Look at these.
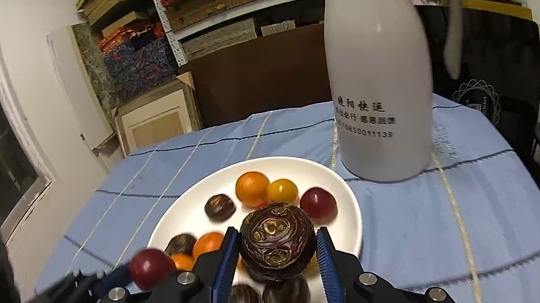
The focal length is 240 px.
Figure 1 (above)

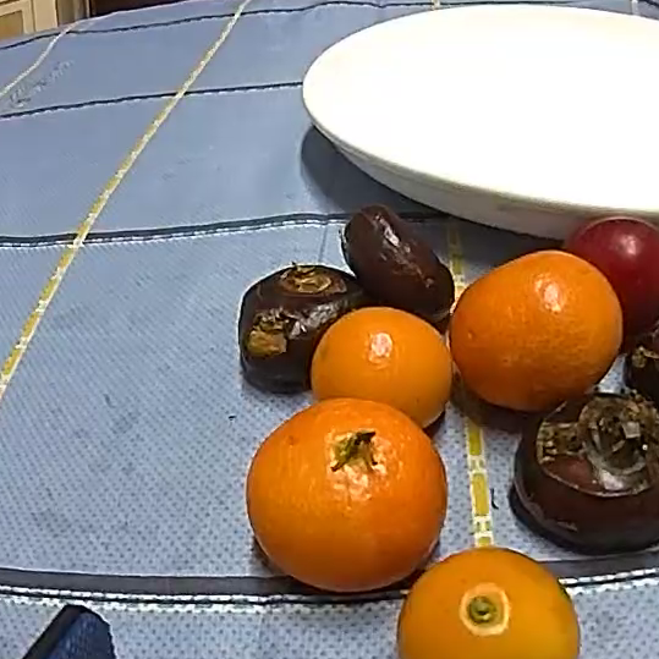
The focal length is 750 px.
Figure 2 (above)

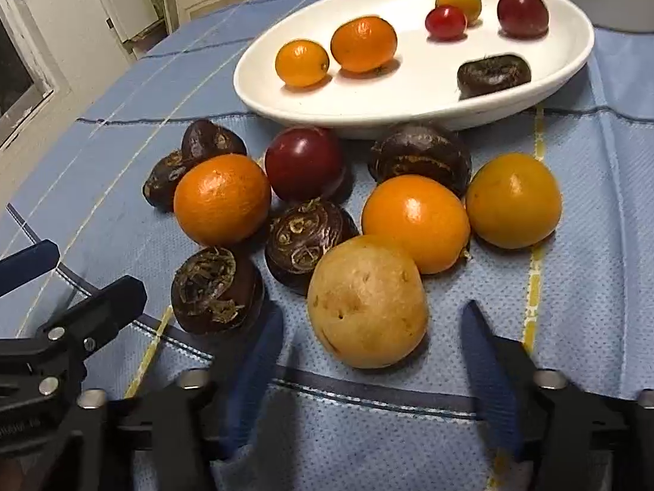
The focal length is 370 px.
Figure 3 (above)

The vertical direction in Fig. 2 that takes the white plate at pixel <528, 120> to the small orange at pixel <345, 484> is down.
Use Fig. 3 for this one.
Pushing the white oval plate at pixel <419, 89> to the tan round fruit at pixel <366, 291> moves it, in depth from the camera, closer
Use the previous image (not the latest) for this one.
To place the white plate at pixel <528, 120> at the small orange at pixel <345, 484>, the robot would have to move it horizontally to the left in the image.
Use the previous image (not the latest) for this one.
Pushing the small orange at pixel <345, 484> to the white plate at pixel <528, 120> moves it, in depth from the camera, farther
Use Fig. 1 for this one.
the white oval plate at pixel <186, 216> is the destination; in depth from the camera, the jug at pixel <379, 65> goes farther
